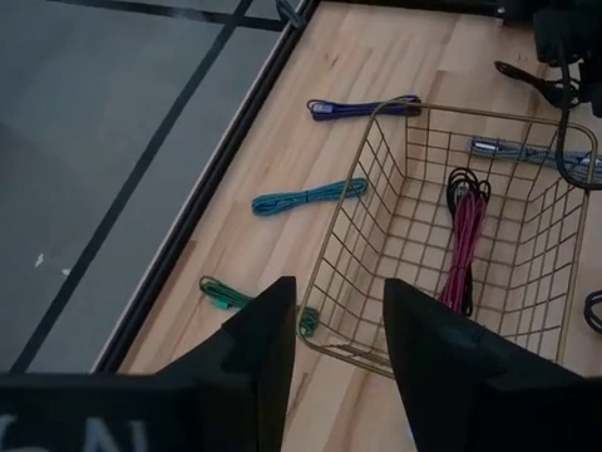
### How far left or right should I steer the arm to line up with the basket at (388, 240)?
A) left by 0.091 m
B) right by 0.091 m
B) right by 0.091 m

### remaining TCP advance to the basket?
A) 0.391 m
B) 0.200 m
A) 0.391 m

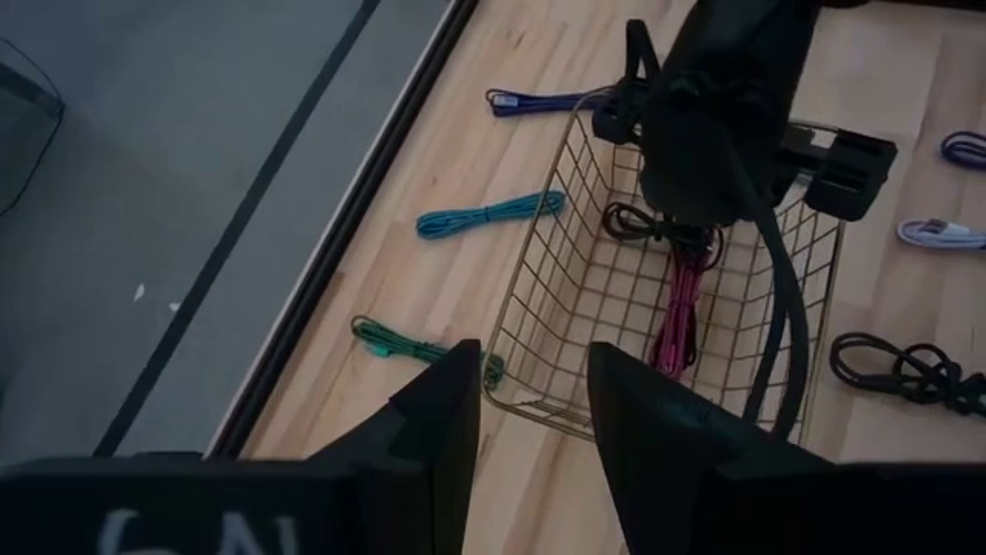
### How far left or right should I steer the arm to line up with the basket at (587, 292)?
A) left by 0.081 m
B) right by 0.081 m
B) right by 0.081 m

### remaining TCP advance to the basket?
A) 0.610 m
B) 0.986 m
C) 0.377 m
C) 0.377 m

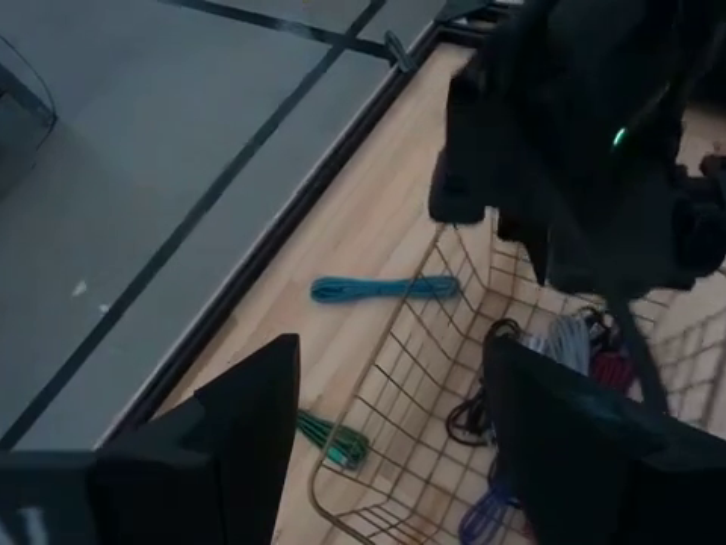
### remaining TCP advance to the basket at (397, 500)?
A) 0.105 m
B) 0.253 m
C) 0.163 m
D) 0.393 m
B) 0.253 m

